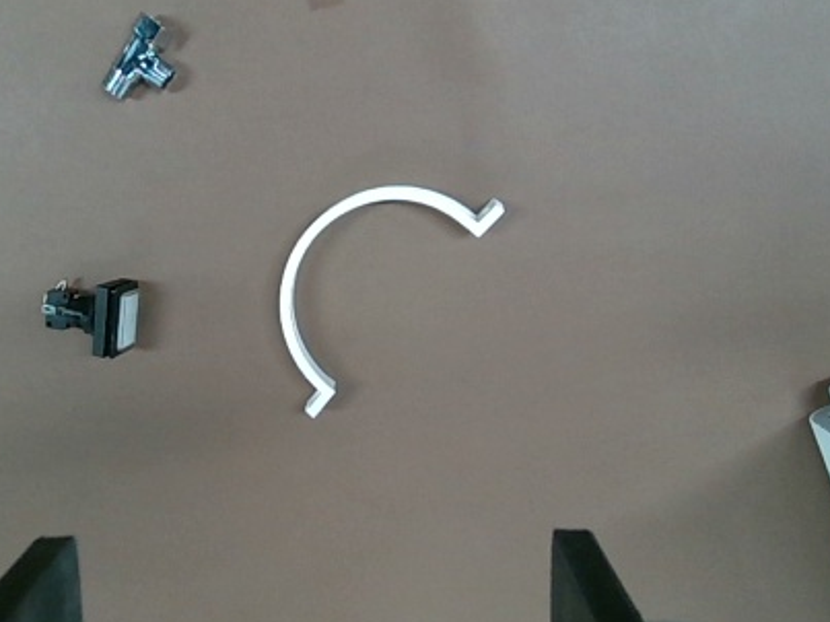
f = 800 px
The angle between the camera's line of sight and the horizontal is 77 degrees.
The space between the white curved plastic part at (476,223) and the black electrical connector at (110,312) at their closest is 9.9 centimeters.
